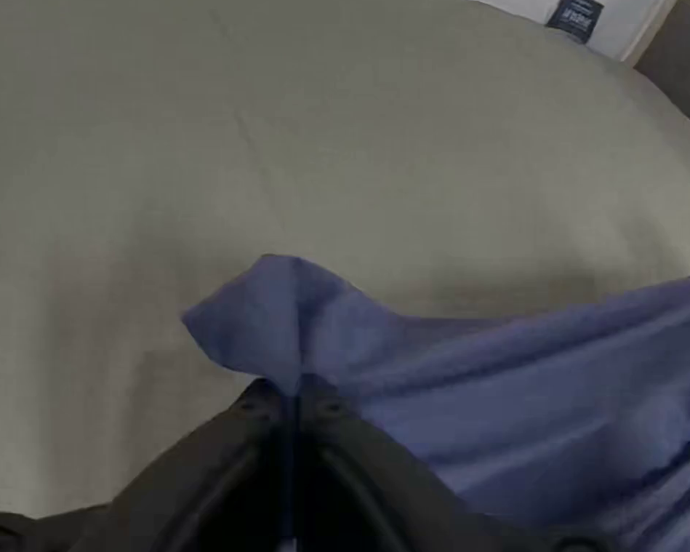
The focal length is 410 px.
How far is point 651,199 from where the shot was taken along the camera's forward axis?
53.9cm

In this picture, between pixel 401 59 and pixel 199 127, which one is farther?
pixel 401 59

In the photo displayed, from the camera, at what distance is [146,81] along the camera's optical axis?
0.349 meters

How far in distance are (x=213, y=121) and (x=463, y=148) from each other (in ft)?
0.888

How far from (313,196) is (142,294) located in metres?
0.159

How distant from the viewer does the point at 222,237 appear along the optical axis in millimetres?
292

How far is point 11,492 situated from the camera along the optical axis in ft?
0.550

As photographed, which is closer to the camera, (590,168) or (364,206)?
(364,206)

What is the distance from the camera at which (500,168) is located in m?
0.438

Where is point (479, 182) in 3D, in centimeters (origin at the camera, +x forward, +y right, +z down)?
(41.3, 14.3, -9.3)

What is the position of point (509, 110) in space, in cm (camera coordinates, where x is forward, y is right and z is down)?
(52.1, 23.7, -22.2)

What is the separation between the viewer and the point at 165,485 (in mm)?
67

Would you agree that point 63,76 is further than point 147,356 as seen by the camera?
Yes

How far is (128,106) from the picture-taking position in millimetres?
325

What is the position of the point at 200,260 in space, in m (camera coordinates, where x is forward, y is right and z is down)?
(0.277, -0.101, -0.009)

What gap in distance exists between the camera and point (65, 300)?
23.1 cm

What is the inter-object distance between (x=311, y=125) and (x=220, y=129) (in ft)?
0.294

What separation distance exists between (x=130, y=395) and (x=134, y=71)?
32.6 centimetres

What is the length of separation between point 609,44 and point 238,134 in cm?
130.6

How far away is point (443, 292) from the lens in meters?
0.329

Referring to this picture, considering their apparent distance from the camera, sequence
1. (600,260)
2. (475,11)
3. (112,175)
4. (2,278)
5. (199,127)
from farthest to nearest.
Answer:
1. (475,11)
2. (600,260)
3. (199,127)
4. (112,175)
5. (2,278)

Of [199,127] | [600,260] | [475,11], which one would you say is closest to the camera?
[199,127]

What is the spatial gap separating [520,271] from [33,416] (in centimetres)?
39.8
